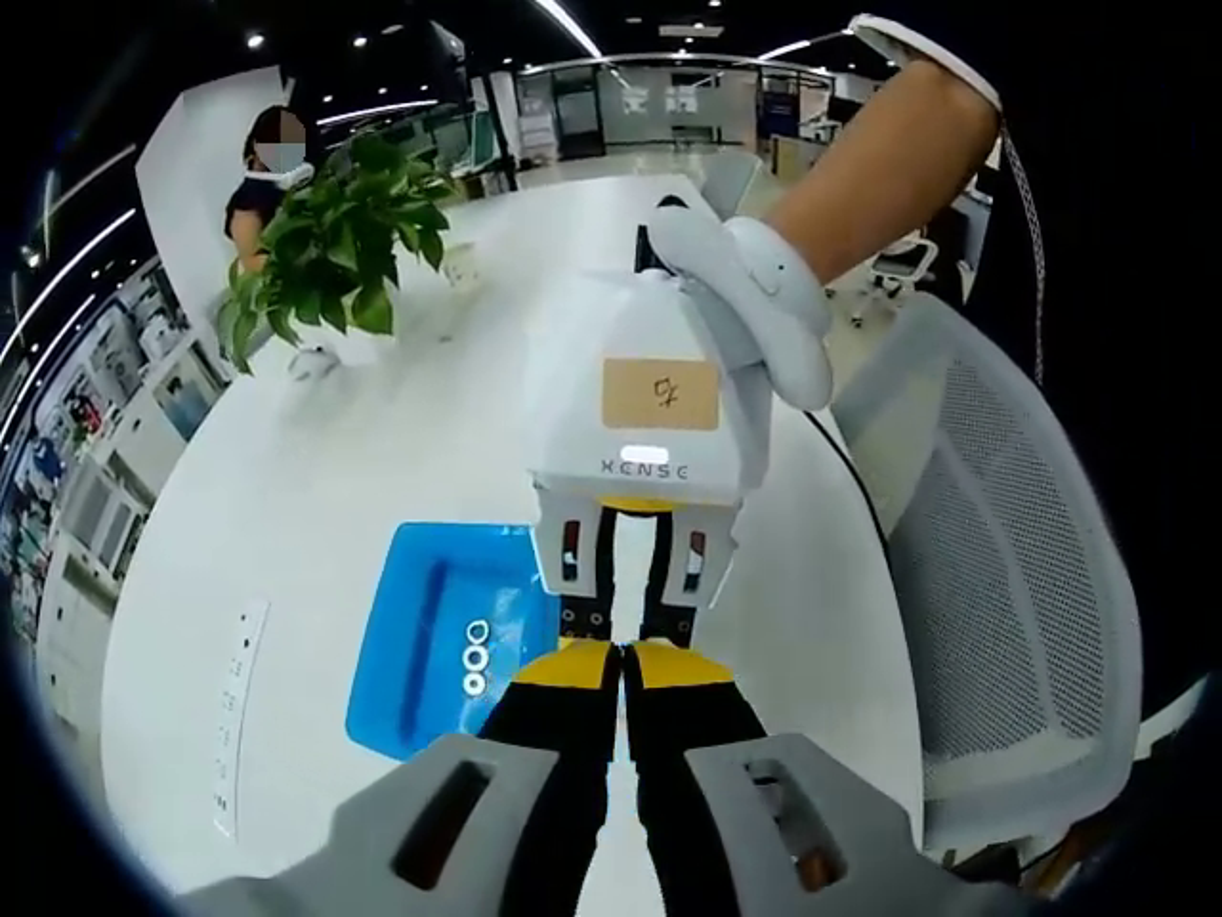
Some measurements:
[request] If the two objects were actually the same size, which would look bigger in the image, the potted plant located at column 371, row 199 or the tan sticker located at column 646, row 392?
[reply] The tan sticker.
[request] Would `dist(the tan sticker located at column 646, row 392) < dist(the potted plant located at column 371, row 199)` evaluate to true, with dist measured from the camera?
[reply] Yes.
[request] If the image were wrongly displayed as its mirror image, which way would one look from the potted plant located at column 371, row 199 to find the tan sticker located at column 646, row 392, left or right?
[reply] Left.
[request] Suppose the image is a map with north at the top. Is the potted plant located at column 371, row 199 north of the tan sticker located at column 646, row 392?
[reply] Yes.
